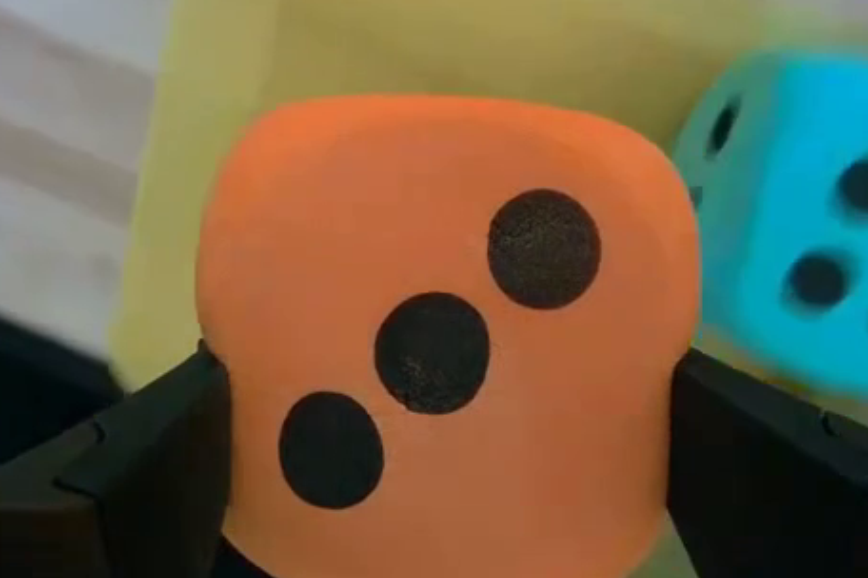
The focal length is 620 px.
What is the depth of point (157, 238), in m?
0.277
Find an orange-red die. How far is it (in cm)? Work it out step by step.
Pixel: (436, 346)
Opposite edges: (217, 353), (680, 353)
Span in the image = 680 - 217 = 463 px
Actual span ≈ 6.8 cm
Distance = focal length * actual span / span in the image = 620 * 6.8 / 463 = 9.1 cm
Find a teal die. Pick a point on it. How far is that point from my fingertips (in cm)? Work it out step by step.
Where the fingertips would meet: at (456, 371), depth ≈ 10.9 cm
Teal die: at (846, 231), depth ≈ 15.0 cm
Ahead = object depth - fingertip depth = 15.0 - 10.9 = 4.1 cm
Right of the fingertips ≈ 9.9 cm
Down from the fingertips ≈ -2.7 cm
Straight-line distance = sqrt(ahead^2 + right^2 + down^2) = sqrt(4.1^2 + 9.9^2 + (-2.7)^2) = 11.1 cm
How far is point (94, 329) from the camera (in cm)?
29.8
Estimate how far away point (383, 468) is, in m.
0.091
